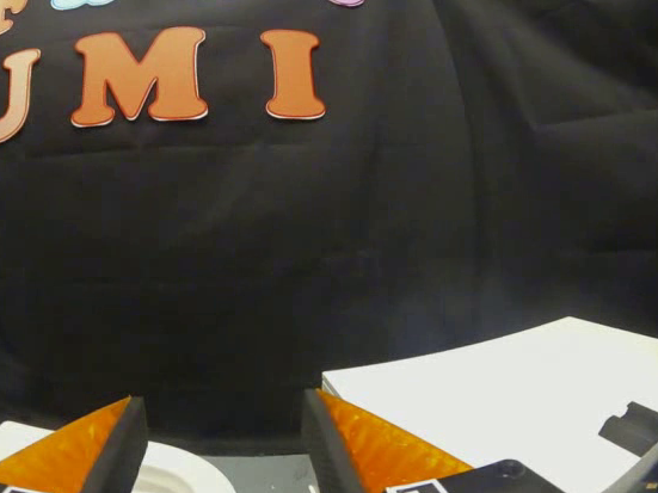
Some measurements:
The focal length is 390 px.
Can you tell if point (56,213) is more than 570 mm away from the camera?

Yes

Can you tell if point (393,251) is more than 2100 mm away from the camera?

No

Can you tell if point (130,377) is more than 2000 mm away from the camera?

No

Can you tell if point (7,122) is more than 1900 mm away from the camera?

No

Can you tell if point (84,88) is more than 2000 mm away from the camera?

No

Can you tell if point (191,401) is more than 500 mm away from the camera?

Yes

